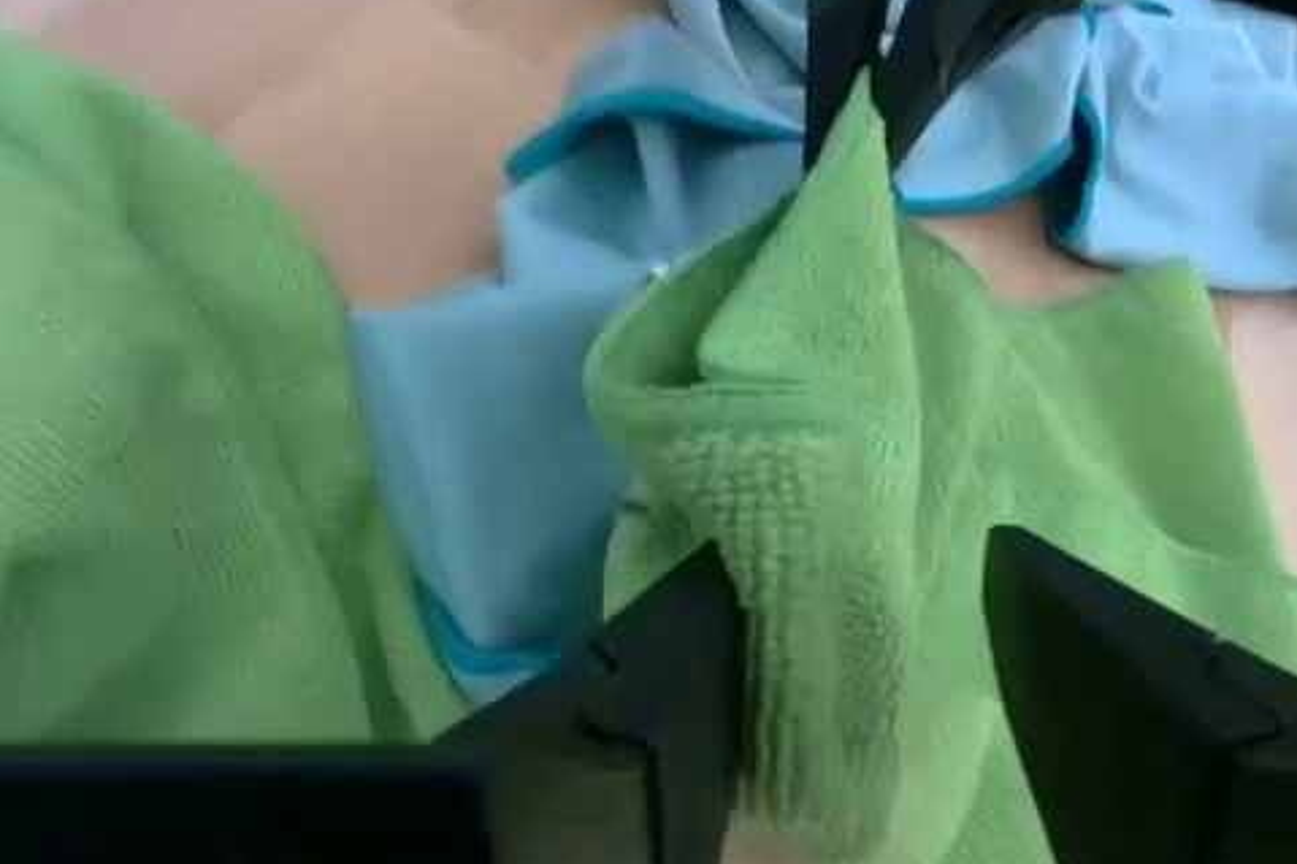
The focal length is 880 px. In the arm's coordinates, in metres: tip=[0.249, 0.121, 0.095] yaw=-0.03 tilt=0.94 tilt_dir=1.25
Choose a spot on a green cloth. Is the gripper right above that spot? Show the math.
Green cloth: pixel (166, 594)
Spot straight below the gripper: (866, 564)
Error right in the picture ≈ -0.092 m
Error up in the picture ≈ 0.009 m (as if seen from straight overhead; perspective puts the point's pixel below the landing spot)
Picture right, in the arm's axes = (cos(yaw), sin(yaw)) = (cos(-0.03), sin(-0.03)) = (1.000, -0.030)
Picture up, in the arm's axes = (-sin(yaw), cos(yaw)) = (0.030, 1.000)
Move = error right * picture right + error up * picture up = -0.092 * (1.000, -0.030) + 0.009 * (0.030, 1.000) = (-0.092, 0.012) m
Goal = tip + move = (0.249, 0.121) + (-0.092, 0.012) = (0.157, 0.133) m
Length of the move = sqrt((-0.092)^2 + 0.012^2) = 0.093 m
Lined up (within 0.02 m)? 0.093 >= 0.02, so no
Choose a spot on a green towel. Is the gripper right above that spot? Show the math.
Green towel: pixel (851, 413)
Spot straight below the gripper: (866, 564)
Error right in the picture ≈ -0.004 m
Error up in the picture ≈ 0.018 m
Picture right, in the arm's axes = (cos(yaw), sin(yaw)) = (cos(-0.03), sin(-0.03)) = (1.000, -0.030)
Picture up, in the arm's axes = (-sin(yaw), cos(yaw)) = (0.030, 1.000)
Move = error right * picture right + error up * picture up = -0.004 * (1.000, -0.030) + 0.018 * (0.030, 1.000) = (-0.003, 0.018) m
Goal = tip + move = (0.249, 0.121) + (-0.003, 0.018) = (0.246, 0.139) m
Length of the move = sqrt((-0.003)^2 + 0.018^2) = 0.018 m
Lined up (within 0.02 m)? 0.018 < 0.02, so yes
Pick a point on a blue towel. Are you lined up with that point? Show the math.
Blue towel: pixel (1160, 112)
Spot straight below the gripper: (866, 564)
Error right in the picture ≈ 0.191 m
Error up in the picture ≈ 0.253 m
Picture right, in the arm's axes = (cos(yaw), sin(yaw)) = (cos(-0.03), sin(-0.03)) = (1.000, -0.030)
Picture up, in the arm's axes = (-sin(yaw), cos(yaw)) = (0.030, 1.000)
Move = error right * picture right + error up * picture up = 0.191 * (1.000, -0.030) + 0.253 * (0.030, 1.000) = (0.199, 0.247) m
Goal = tip + move = (0.249, 0.121) + (0.199, 0.247) = (0.448, 0.368) m
Length of the move = sqrt(0.199^2 + 0.247^2) = 0.317 m
Lined up (within 0.02 m)? 0.317 >= 0.02, so no
